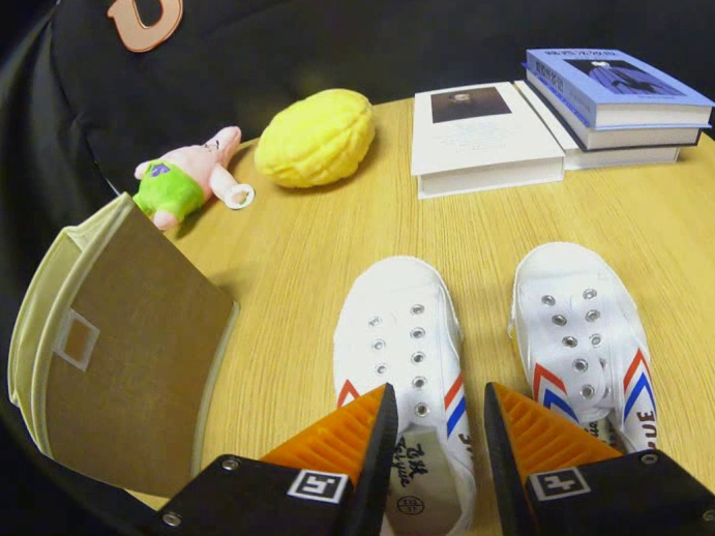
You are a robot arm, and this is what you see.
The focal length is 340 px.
What is the direct line distance between the white book at (483, 138) and pixel (352, 425), in cm? No need to be exact. Looks like 37 centimetres.
What is the direct line distance between pixel (469, 321) and the yellow lumpy cushion at (316, 138), in cm? No need to be exact. Looks like 29 centimetres.
What is the direct line distance between pixel (622, 228) and pixel (237, 100), in cm? No need to be exact. Looks like 83 centimetres.
What is the direct line distance between pixel (546, 381) and pixel (398, 295), in cm? No need to be exact. Looks like 11 centimetres.
Depth check: is pixel (469, 321) in front of the yellow lumpy cushion at (316, 138) from the camera's point of view? Answer yes or no. Yes.
